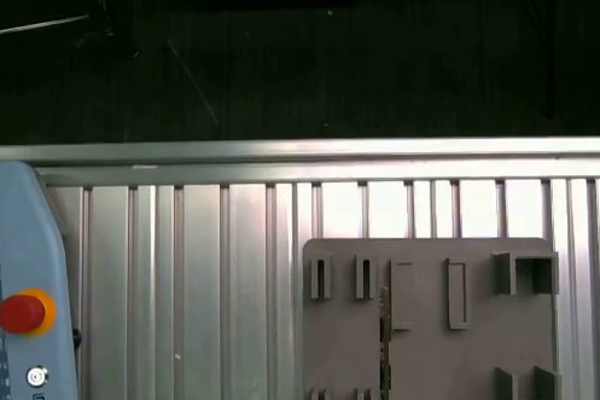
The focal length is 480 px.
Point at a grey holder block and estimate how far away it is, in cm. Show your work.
Location: (530, 395)
Edge pixels: (497, 394), (559, 392)
Span in the image = sqrt((559 - 497)**2 + (394 - 392)**2) = 62 px
Real span ~ 4.7 cm
Distance from the camera = focal length * real span / span in the image = 480 * 4.7 / 62 = 36.4 cm
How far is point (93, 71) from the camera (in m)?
1.232
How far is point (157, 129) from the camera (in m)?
1.228
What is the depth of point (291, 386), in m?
0.401
